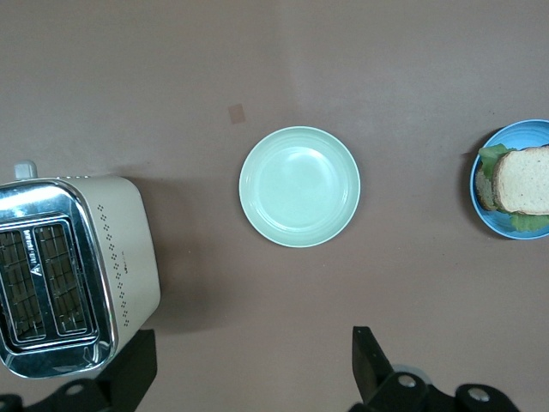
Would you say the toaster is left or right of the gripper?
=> Left
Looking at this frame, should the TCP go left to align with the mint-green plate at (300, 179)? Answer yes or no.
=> No
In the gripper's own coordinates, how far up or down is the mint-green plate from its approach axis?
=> 7.7 centimeters up
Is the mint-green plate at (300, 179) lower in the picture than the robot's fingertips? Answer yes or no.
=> No
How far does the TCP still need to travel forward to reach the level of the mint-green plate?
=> 40.5 centimeters
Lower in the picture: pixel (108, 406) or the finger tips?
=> Pixel (108, 406)
